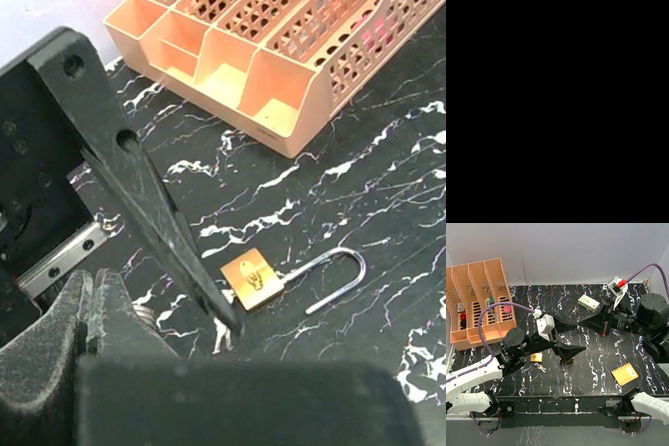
Depth-wise, of the point at 117,409 and the brass padlock near 251,276, the nearer is the point at 117,409.
Depth-wise, of the point at 393,420 and the point at 89,259, the nearer is the point at 393,420.
Depth-wise, of the point at 29,64 and the point at 310,305, the nearer is the point at 29,64.
